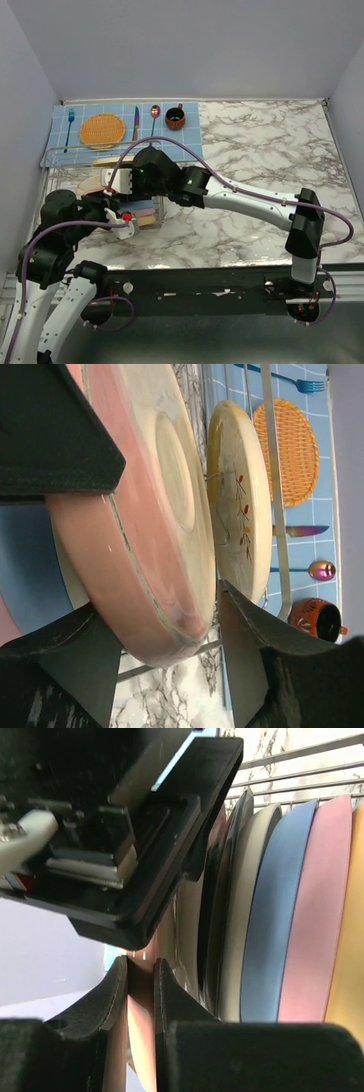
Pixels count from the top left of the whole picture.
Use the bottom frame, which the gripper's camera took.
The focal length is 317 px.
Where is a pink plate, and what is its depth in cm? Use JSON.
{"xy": [317, 905], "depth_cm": 15.3}
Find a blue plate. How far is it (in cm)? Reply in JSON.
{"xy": [277, 912], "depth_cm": 17.0}
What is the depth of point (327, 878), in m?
0.153
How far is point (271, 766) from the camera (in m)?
0.368
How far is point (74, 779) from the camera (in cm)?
7.5
